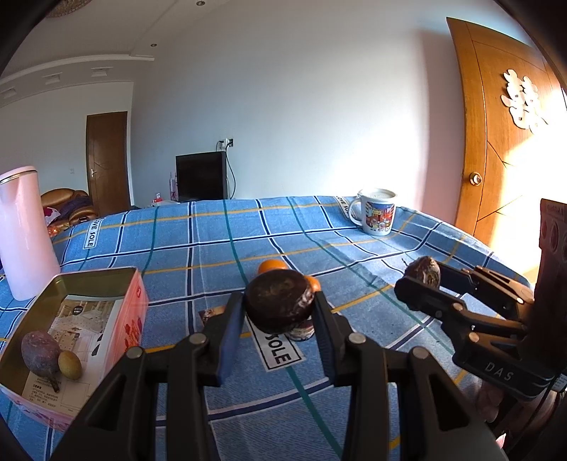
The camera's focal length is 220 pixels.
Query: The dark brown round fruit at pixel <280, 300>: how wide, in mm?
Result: Approx. 37 mm.
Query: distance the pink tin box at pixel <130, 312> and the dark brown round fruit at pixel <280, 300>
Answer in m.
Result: Approx. 0.160 m.
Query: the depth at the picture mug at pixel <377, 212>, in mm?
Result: Approx. 450 mm.
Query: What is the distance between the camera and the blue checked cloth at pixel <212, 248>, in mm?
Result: Approx. 381 mm.
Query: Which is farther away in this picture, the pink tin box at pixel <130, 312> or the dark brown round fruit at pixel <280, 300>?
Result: The pink tin box.
